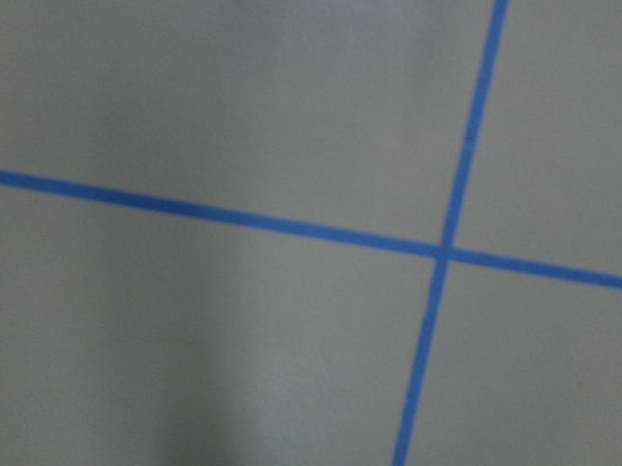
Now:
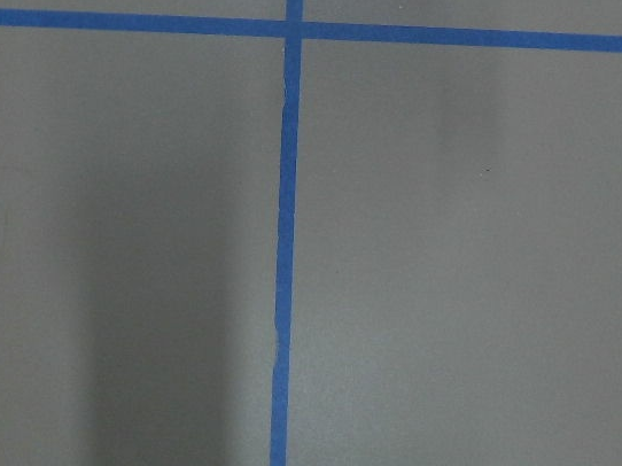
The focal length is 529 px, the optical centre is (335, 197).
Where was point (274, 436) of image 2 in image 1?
out of view
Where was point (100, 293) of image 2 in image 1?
[184, 360]
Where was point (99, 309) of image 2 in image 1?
[182, 375]
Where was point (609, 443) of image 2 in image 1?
out of view
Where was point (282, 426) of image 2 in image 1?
out of view
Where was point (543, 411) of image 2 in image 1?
out of view
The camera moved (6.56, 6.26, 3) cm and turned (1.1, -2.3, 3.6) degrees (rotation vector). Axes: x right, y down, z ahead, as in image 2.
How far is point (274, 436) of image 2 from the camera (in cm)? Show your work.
Same point in image 1: out of view, so can't triangulate
Depth by eye ≈ 33.5 cm
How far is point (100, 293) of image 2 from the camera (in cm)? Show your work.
Same point in image 1: (184, 360)
Lens distortion: small
Corrected for the turn = (184, 360) rotated by (-1.1, 2.3, -3.6) degrees = (217, 378)
Disparity in x = 217 - 100 = 117 px
Pixels from centre = 217 - 335 = -118 px
Depth = (focal length × move right - pixels from centre × move ahead) / disparity = (529 × 6.56 - (-118) × 3) / 117 = (3470.24 - (-354)) / 117 = 3824.24 / 117 = 32.7 cm
